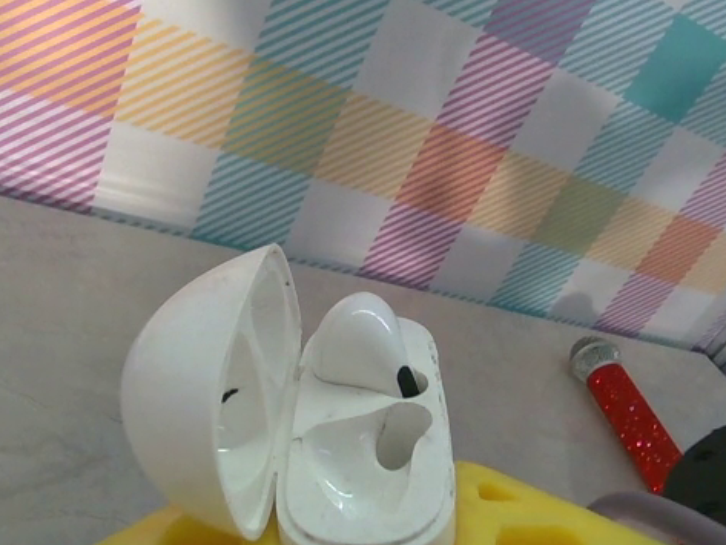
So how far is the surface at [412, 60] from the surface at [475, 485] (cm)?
Straight line: 48.8 cm.
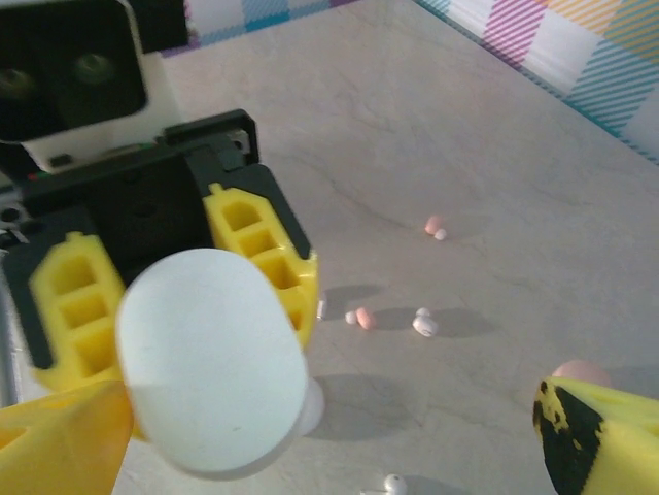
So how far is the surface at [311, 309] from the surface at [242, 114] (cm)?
Straight line: 8.7 cm.
